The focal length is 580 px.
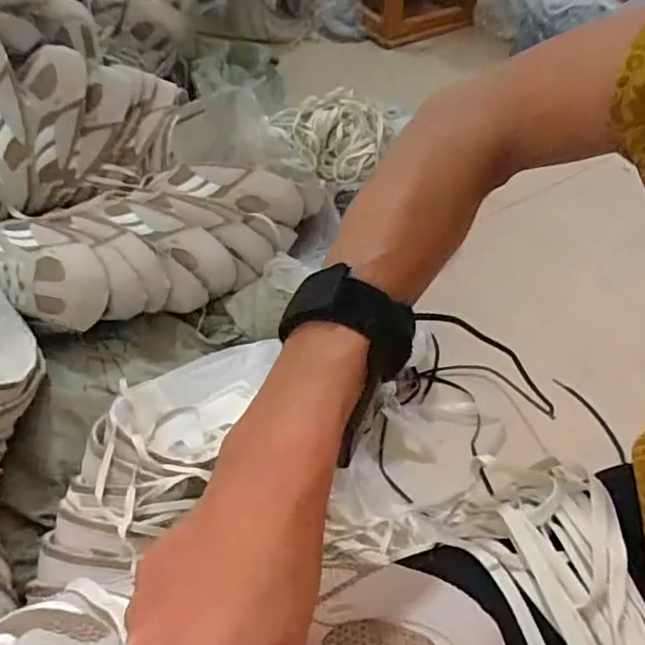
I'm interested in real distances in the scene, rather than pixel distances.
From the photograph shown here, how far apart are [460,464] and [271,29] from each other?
1253 millimetres

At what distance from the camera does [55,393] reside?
0.68m

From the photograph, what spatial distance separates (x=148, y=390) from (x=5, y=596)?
240 mm

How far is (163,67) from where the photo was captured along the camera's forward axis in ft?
3.60

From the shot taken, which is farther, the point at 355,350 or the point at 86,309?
the point at 86,309

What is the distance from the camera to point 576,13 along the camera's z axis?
126.9 cm

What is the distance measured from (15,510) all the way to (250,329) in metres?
0.32

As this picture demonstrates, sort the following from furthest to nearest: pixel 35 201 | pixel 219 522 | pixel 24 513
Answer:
pixel 35 201, pixel 24 513, pixel 219 522

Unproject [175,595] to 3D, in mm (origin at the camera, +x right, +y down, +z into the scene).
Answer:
(-51, 96, 208)

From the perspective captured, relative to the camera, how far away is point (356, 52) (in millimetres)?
1346

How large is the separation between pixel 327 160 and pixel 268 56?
0.62 metres

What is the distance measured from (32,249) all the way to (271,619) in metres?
0.60

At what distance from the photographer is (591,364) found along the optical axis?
80.8cm

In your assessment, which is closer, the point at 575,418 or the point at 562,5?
the point at 575,418

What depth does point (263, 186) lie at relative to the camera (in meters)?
0.75

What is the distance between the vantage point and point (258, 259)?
0.76 m

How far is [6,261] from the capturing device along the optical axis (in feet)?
2.18

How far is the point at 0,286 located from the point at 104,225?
13.3 cm

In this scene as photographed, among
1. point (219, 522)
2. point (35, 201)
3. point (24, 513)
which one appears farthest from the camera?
point (35, 201)

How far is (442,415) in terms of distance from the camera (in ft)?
2.54

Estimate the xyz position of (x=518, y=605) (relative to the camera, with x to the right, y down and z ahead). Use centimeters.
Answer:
(9.8, 14.2, 28.9)

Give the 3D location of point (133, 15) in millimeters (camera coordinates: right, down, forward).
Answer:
(-346, -566, 1063)

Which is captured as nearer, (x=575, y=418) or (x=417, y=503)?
(x=417, y=503)
